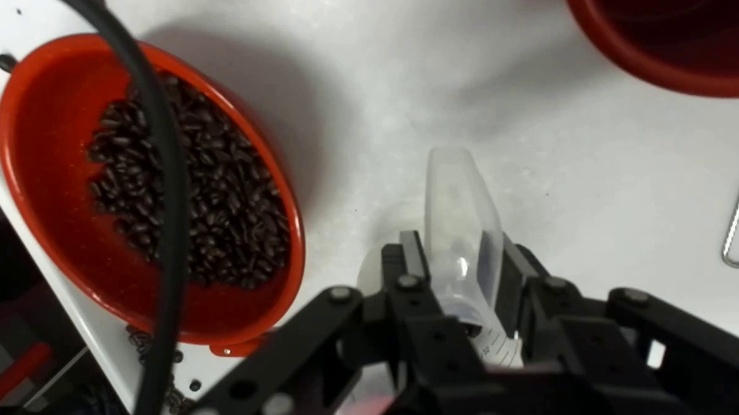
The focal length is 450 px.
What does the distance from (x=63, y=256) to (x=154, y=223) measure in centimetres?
4.9

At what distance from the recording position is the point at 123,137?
0.24 m

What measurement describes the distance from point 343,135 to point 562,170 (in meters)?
0.10

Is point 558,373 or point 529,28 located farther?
point 529,28

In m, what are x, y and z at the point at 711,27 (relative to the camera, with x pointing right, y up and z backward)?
(0.114, 0.060, -0.153)

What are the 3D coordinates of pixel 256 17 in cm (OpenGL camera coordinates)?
(-5.2, 8.8, -20.9)

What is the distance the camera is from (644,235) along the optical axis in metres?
0.21

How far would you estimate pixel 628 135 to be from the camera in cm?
19.5

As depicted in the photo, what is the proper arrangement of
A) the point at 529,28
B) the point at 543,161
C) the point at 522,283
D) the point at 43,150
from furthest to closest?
1. the point at 43,150
2. the point at 543,161
3. the point at 529,28
4. the point at 522,283

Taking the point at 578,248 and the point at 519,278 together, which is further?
the point at 578,248

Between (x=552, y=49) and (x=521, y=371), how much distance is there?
0.14 meters

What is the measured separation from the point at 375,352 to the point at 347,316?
0.059ft

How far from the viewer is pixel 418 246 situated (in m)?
0.15

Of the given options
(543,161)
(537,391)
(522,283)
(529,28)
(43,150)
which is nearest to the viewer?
(537,391)

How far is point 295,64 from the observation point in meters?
0.21

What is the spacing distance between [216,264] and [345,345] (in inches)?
6.66

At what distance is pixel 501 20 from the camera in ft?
0.61

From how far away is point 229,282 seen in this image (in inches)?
10.26

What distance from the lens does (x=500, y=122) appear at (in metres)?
0.20

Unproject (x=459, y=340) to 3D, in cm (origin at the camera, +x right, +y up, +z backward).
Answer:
(1.9, -2.8, -9.5)

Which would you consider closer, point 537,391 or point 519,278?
point 537,391

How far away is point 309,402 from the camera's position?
0.318ft

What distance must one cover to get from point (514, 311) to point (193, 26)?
0.636 ft
